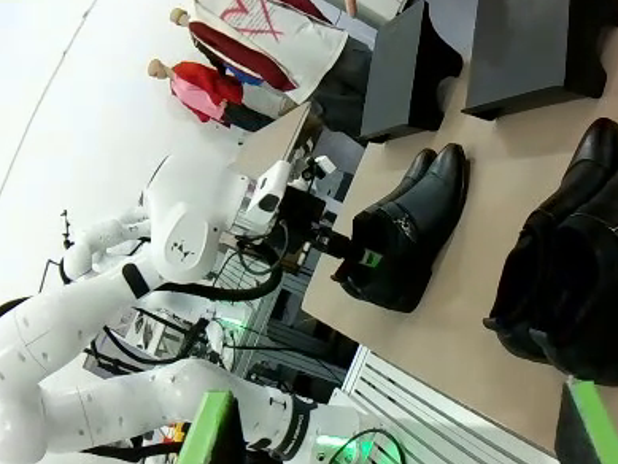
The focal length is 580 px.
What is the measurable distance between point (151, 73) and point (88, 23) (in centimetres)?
71.8

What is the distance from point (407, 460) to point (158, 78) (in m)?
4.290

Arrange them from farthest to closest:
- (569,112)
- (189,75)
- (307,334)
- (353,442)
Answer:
(189,75) → (307,334) → (353,442) → (569,112)

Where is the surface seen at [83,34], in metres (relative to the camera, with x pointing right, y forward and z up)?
(-1.902, 4.363, 1.624)

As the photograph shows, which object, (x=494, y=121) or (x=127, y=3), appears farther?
(x=127, y=3)

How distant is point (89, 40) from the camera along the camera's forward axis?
438.7 cm

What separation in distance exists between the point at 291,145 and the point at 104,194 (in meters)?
2.956

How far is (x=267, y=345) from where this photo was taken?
211.7cm

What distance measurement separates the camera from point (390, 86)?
1.053 metres

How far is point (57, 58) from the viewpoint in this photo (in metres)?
4.314

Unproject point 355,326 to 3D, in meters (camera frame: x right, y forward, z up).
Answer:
(0.078, 0.978, -0.162)

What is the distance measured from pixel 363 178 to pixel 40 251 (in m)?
3.919

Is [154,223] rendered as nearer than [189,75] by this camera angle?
Yes

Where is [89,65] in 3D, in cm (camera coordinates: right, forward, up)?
(-183.2, 441.1, 135.6)

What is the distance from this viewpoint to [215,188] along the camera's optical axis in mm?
778

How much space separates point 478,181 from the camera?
80.1 cm

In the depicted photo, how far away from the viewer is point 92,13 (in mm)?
4370

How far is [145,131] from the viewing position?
4603 mm

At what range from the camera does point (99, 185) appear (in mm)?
4512

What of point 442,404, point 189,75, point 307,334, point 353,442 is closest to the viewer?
point 442,404

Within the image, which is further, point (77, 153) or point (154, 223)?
point (77, 153)

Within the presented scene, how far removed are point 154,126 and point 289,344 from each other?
9.902ft

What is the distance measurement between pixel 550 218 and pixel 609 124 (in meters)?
0.145
